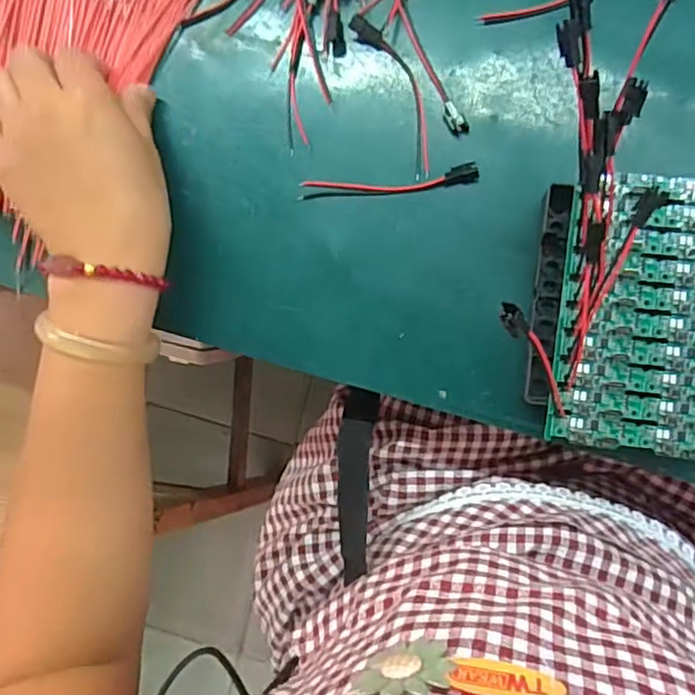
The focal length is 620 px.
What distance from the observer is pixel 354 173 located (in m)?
0.357

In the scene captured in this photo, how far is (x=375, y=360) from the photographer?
0.355m

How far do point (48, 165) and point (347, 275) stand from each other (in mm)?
159

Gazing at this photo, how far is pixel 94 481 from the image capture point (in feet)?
1.090

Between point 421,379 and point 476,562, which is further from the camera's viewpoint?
point 421,379

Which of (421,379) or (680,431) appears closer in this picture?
(680,431)

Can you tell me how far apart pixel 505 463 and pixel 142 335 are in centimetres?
25.1

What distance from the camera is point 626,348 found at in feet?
1.017

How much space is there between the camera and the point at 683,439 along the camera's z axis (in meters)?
0.305

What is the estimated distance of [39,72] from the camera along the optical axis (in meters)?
0.324

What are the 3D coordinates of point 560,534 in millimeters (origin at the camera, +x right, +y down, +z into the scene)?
(125, 109, 360)

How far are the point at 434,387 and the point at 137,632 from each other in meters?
0.217

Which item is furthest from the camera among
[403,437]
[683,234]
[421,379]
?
[403,437]

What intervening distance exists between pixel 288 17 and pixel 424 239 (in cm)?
15.1

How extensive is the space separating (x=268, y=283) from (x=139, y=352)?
7.9 cm

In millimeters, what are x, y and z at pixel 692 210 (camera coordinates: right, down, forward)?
(174, -69, 305)

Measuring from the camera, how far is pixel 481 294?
344mm

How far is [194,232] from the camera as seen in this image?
368mm

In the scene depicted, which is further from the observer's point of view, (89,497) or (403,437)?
(403,437)

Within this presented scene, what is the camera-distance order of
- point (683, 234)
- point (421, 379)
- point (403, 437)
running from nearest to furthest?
point (683, 234)
point (421, 379)
point (403, 437)

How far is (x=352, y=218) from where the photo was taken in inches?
14.03

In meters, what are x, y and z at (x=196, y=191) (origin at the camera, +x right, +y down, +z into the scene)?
(-0.088, -0.091, 0.369)

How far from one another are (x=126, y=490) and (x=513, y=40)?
0.324 m
